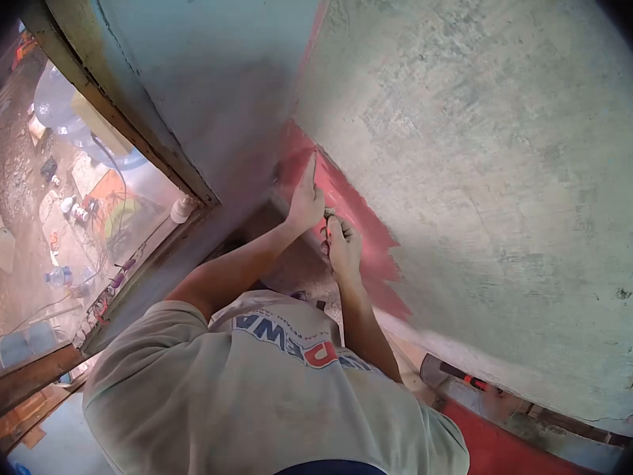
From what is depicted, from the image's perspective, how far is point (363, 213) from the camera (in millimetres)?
599

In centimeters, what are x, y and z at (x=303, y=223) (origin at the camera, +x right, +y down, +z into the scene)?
(-2.6, -2.7, 47.0)

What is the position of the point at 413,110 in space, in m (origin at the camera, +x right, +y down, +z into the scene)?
(0.126, -0.168, 0.269)

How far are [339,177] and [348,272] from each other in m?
0.236

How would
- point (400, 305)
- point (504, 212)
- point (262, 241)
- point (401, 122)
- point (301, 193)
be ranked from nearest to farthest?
point (504, 212), point (401, 122), point (262, 241), point (301, 193), point (400, 305)

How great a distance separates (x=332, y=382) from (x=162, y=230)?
0.672m

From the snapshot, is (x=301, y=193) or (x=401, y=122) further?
(x=301, y=193)

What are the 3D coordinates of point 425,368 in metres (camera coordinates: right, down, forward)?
(0.788, 0.935, 1.440)

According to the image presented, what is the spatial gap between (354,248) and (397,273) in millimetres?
282

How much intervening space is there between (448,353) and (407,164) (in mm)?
785

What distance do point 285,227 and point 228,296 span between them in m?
0.167

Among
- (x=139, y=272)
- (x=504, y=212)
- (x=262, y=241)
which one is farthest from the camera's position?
(x=139, y=272)

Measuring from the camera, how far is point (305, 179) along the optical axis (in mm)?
482

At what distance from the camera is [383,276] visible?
0.789 metres

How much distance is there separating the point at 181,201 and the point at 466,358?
40.87 inches

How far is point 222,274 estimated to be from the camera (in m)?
0.373

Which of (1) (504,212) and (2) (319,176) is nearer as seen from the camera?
(1) (504,212)

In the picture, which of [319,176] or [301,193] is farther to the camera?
[319,176]

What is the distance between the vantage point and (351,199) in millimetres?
599

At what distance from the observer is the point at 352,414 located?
7.31 inches

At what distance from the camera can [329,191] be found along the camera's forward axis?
0.659 m

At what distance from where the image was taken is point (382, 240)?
24.43 inches

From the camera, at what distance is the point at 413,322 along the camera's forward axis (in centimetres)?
86.9
